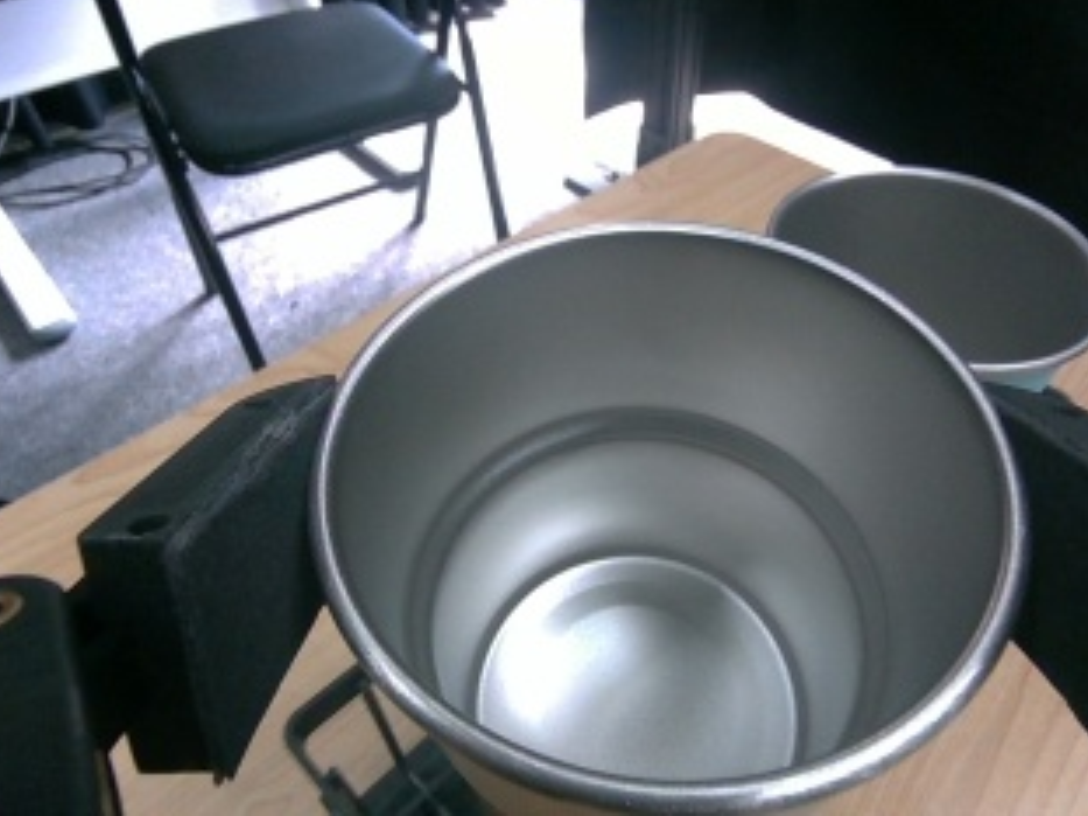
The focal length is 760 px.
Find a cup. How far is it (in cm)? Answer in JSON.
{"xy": [659, 516], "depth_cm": 13.6}
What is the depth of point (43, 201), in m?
1.58
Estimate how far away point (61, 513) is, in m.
0.33
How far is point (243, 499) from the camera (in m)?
0.07
